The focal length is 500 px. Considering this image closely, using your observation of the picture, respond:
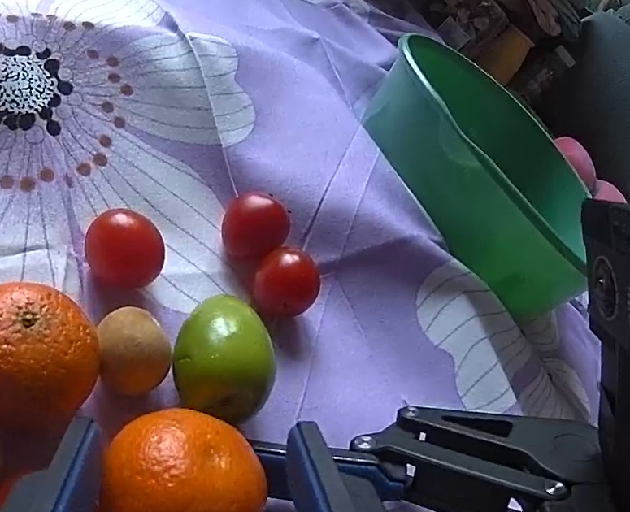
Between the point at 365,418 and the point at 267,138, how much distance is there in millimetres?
141

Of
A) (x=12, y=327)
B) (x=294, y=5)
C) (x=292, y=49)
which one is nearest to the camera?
(x=12, y=327)

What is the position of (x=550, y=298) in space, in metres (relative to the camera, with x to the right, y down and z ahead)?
(0.136, 0.020, 0.263)

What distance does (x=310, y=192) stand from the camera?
0.234 m

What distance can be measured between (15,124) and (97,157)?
38mm

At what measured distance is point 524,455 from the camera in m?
0.143

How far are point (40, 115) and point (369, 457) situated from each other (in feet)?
0.589

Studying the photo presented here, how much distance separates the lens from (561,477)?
12.8cm

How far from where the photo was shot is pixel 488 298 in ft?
0.791

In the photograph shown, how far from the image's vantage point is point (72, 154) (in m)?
0.183

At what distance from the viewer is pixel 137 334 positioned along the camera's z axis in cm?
13.9

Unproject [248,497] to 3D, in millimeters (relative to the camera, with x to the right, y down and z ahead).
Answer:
(-15, 60, 112)

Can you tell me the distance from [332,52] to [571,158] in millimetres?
425

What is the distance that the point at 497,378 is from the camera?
0.217 metres

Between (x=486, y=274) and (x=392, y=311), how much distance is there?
0.217ft

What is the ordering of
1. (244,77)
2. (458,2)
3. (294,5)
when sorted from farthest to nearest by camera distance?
1. (458,2)
2. (294,5)
3. (244,77)

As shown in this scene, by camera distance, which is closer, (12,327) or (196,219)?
(12,327)

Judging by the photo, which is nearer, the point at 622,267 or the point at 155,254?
the point at 622,267

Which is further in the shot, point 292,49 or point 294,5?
point 294,5

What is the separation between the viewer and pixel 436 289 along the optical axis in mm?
234

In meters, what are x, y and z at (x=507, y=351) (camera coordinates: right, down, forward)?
(0.101, 0.046, 0.241)

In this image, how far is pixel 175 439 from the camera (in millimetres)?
111

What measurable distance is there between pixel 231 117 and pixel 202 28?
0.068 m
